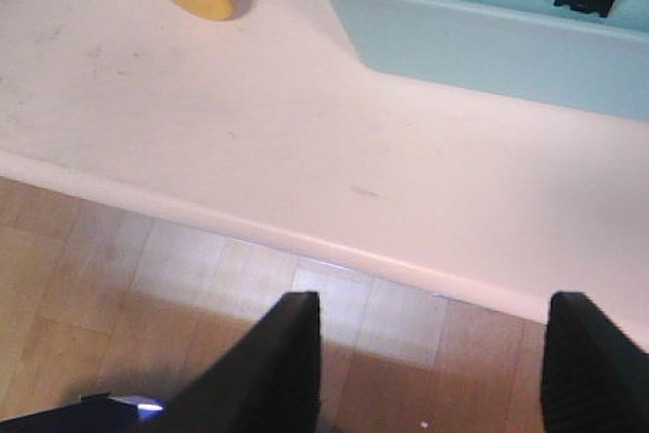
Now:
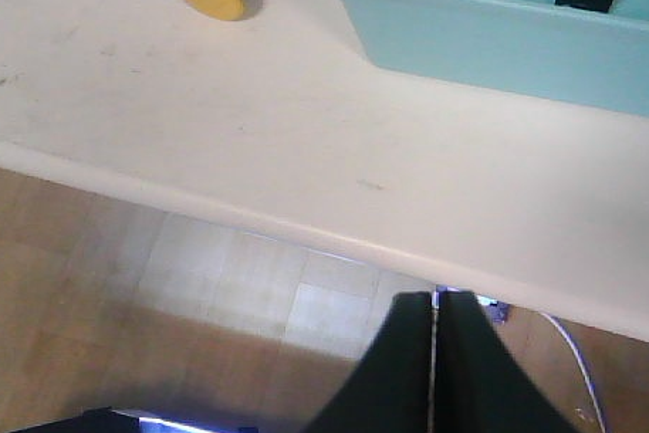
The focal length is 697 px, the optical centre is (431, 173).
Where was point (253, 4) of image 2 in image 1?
[243, 3]
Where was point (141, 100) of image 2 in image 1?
[128, 103]
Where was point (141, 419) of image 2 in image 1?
[139, 406]
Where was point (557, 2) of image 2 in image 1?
[556, 2]
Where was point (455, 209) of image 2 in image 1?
[449, 217]
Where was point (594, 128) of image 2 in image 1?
[592, 134]
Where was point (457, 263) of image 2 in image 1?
[452, 273]
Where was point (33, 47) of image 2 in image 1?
[16, 48]
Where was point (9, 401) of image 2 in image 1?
[8, 386]
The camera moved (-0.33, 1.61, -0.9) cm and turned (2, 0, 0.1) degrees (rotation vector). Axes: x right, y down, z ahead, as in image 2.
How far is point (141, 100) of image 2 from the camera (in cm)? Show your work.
Same point in image 1: (128, 103)
Lens distortion: small
With the camera's turn undone = (128, 103) rotated by (-2, 0, -0.1) degrees = (129, 128)
Parallax in y = 128 − 100 = 28 px
Pixels from centre = 128 − 173 = -45 px
Depth = (focal length × move down − pixels from centre × move ahead) ÷ parallax = (697 × 1.61 − (-45) × (-0.9)) ÷ 28 = (1122.17 − 40.5) ÷ 28 = 1081.67 ÷ 28 = 38.6 cm
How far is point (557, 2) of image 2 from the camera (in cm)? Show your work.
Same point in image 1: (556, 2)
Lens distortion: small
With the camera's turn undone = (556, 2) rotated by (-2, 0, -0.1) degrees = (555, 27)
Parallax in y = 27 − 2 = 25 px
Pixels from centre = 27 − 173 = -146 px
Depth = (focal length × move down − pixels from centre × move ahead) ÷ parallax = (697 × 1.61 − (-146) × (-0.9)) ÷ 25 = (1122.17 − 131.4) ÷ 25 = 990.77 ÷ 25 = 39.6 cm
